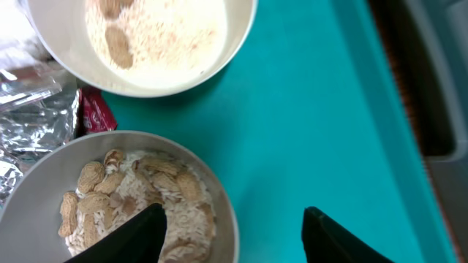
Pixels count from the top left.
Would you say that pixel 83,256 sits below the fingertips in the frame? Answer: yes
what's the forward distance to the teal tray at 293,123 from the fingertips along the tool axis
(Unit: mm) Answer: around 94 mm
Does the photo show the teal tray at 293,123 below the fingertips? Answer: no
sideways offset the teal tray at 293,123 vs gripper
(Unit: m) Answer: 0.045 m right
